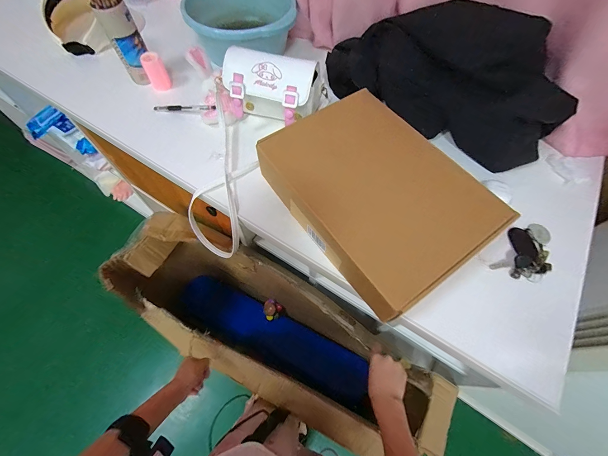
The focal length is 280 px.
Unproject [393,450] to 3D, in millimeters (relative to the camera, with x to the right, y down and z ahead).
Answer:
(125, 311, 386)

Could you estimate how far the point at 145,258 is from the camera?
764 mm

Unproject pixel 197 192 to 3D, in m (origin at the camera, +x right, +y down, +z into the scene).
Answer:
(-0.209, -0.070, 0.543)

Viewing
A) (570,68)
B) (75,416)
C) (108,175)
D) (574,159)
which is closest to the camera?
(570,68)

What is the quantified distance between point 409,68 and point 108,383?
1.279 m

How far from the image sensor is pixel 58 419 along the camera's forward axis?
846 mm

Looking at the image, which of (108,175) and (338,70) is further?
(108,175)

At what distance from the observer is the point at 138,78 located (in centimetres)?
68.6

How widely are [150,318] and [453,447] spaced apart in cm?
133.8

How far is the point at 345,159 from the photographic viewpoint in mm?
553

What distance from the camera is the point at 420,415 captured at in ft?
1.839

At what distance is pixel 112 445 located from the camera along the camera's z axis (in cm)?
35.8

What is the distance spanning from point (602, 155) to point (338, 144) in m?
0.592

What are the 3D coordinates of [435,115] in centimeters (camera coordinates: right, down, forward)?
(28.5, -24.3, 59.9)

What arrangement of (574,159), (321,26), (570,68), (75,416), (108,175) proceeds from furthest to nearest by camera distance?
(108,175)
(75,416)
(321,26)
(574,159)
(570,68)

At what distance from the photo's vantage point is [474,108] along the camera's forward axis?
569 millimetres

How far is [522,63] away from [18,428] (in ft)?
4.942

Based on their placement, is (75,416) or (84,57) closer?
(84,57)

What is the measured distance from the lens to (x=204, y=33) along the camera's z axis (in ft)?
2.188

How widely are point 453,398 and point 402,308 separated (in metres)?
0.409

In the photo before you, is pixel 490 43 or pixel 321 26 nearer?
pixel 490 43

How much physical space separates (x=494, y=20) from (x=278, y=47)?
1.494 ft

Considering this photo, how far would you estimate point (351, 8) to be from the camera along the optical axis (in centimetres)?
65.8
